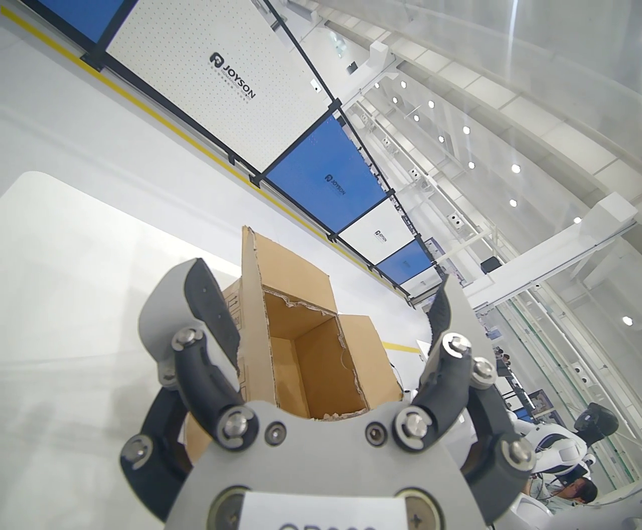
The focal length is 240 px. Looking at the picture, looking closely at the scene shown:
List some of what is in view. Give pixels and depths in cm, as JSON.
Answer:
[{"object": "box", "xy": [311, 351], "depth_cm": 63.6}]

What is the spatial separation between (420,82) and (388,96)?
3.413 feet

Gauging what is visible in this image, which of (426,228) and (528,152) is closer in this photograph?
(528,152)

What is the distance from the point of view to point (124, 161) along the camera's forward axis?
1297mm

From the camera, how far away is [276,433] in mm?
60

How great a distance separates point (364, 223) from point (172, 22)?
277.9 centimetres

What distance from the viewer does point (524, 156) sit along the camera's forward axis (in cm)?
503.1

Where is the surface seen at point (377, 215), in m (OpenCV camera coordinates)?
(0.737, -0.718, 3.434)

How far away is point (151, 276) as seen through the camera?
0.446m

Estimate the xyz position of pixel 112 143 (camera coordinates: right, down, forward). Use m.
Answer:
(-1.225, -0.696, 1.290)

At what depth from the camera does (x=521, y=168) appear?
512.1 cm

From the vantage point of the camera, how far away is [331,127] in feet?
7.557

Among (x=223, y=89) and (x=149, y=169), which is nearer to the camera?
(x=149, y=169)

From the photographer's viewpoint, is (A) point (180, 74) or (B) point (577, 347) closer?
(A) point (180, 74)

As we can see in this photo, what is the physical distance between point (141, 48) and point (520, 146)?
21.698ft

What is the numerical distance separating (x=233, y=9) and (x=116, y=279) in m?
2.079

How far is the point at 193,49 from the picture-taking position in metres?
1.600

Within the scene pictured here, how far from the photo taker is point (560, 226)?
4.894 metres
